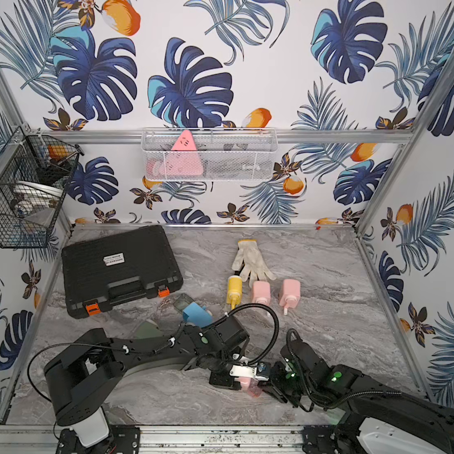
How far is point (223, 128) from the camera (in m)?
0.953
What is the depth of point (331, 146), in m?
1.005
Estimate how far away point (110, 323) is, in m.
0.974
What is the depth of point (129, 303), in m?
1.013
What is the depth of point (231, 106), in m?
0.898
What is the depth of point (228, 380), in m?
0.726
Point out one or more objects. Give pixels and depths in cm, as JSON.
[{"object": "pink triangular object", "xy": [183, 159], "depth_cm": 92.2}, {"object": "white knit work glove", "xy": [250, 258], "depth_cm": 110.5}, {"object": "grey clear sharpener tray", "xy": [182, 300], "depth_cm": 102.1}, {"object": "black wire basket", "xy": [17, 203], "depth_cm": 85.0}, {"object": "black plastic tool case", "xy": [101, 273], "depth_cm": 102.1}]
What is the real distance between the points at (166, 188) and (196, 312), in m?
0.491
